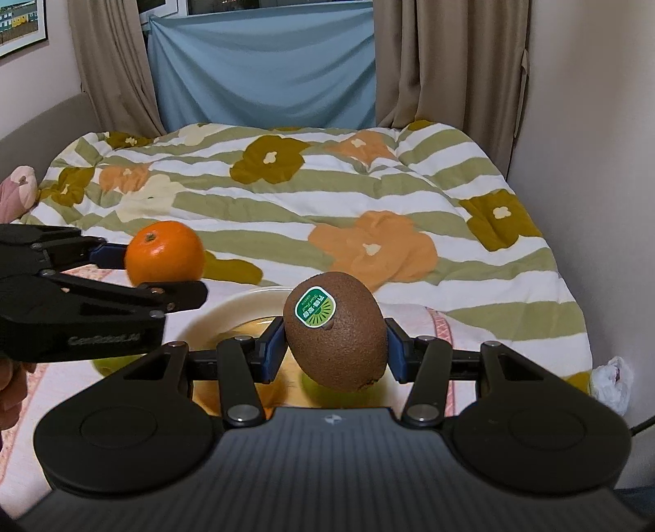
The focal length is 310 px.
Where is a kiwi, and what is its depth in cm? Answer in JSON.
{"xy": [336, 332], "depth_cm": 11.8}
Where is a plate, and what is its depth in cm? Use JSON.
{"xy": [221, 311], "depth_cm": 28.8}
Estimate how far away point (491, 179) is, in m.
0.812
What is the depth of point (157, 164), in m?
0.957
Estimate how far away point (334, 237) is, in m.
0.684
